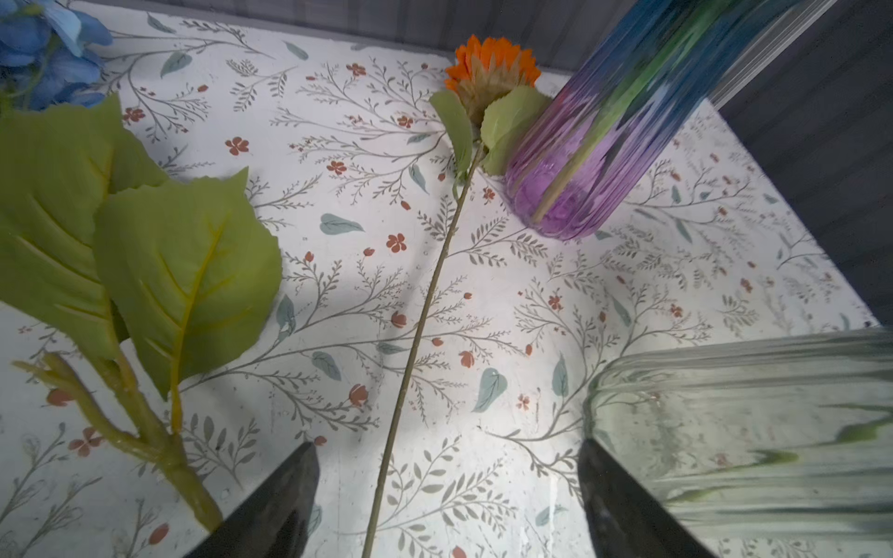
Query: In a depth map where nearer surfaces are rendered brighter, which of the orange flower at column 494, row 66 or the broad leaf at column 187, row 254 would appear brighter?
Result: The broad leaf.
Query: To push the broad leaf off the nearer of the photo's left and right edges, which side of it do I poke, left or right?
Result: Right.
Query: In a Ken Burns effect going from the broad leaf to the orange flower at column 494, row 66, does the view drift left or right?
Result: Right.
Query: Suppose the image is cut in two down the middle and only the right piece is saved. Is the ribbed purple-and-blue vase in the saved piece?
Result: Yes.
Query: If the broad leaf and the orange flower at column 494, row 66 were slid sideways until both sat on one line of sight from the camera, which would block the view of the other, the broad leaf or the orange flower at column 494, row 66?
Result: The broad leaf.
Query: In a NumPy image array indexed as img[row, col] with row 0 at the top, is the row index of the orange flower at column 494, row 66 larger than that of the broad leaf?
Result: No.
